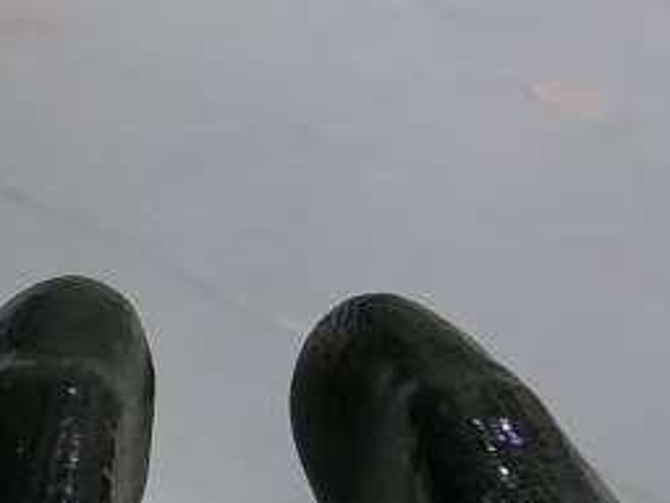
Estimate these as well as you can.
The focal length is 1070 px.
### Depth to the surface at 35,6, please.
about 42.1 cm

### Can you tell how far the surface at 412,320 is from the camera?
about 9.4 cm

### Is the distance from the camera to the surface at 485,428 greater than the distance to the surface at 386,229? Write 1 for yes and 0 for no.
0

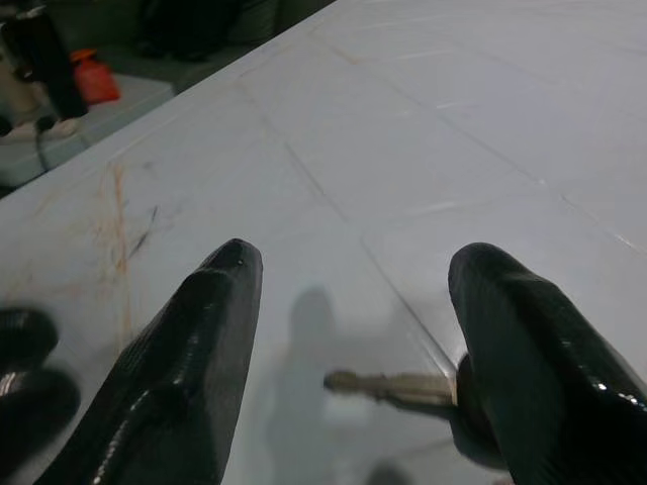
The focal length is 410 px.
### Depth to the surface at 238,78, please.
about 35.2 cm

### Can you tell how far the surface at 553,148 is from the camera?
about 23.5 cm

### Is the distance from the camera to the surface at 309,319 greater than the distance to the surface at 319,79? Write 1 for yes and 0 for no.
0

